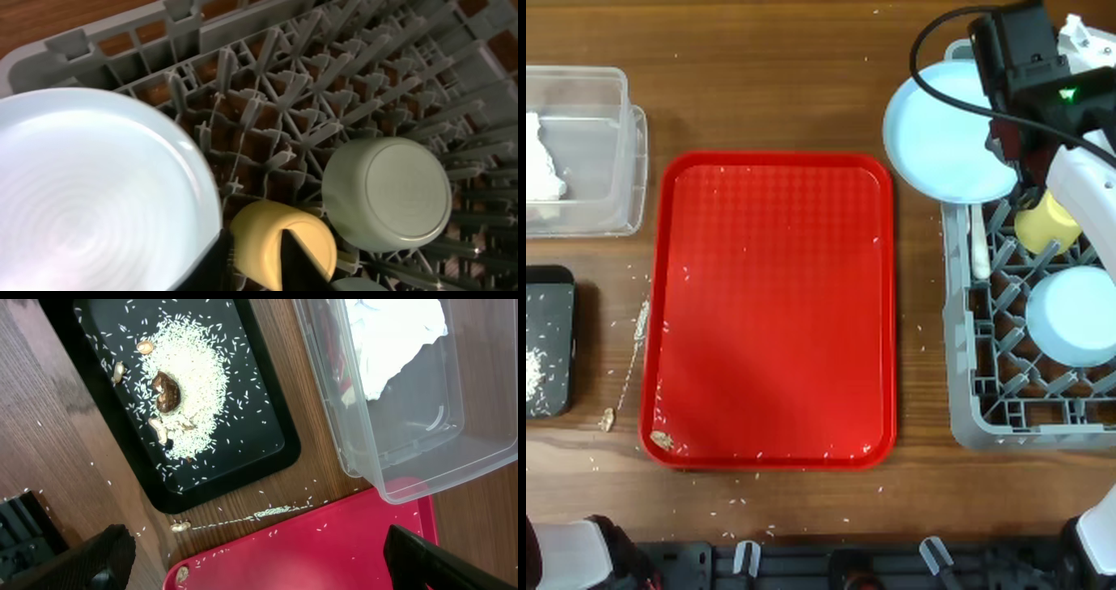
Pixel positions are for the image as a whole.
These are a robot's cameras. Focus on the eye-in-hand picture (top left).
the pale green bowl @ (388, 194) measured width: 4.5 inches
